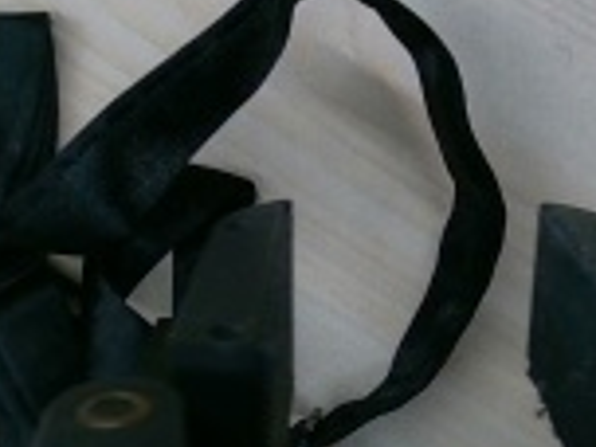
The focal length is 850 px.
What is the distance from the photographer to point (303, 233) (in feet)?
0.49

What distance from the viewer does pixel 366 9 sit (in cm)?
14.7

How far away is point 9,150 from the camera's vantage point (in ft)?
0.50

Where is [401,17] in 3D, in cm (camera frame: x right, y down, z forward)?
(1.8, -3.4, 14.1)

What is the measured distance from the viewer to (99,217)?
122 millimetres

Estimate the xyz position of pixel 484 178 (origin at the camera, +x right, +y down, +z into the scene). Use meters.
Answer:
(0.031, -0.008, 0.140)

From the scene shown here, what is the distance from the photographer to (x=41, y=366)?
0.431ft

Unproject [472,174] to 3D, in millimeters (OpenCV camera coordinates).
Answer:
(29, -8, 140)

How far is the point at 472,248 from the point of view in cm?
13.7

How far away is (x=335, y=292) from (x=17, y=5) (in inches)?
3.13

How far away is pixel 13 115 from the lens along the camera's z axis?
0.15 meters

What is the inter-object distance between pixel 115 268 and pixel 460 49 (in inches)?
2.67

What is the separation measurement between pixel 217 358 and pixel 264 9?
2.44 inches

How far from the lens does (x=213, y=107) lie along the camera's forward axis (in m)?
0.12

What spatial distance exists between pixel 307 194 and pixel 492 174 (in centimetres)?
3.2

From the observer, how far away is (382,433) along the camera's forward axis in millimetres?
144
